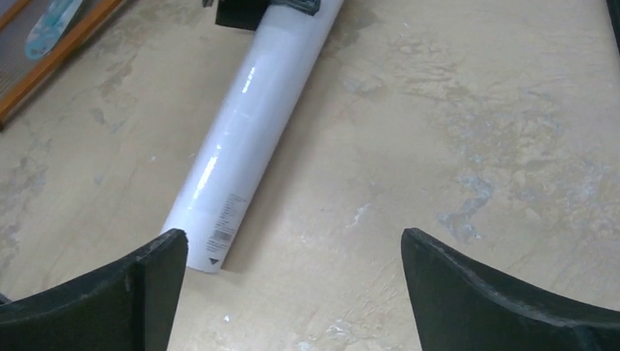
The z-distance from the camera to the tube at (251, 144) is 14 inches.
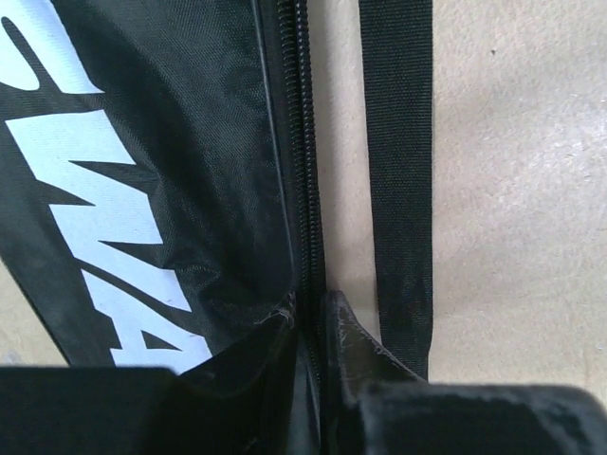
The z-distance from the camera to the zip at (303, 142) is 5 inches.
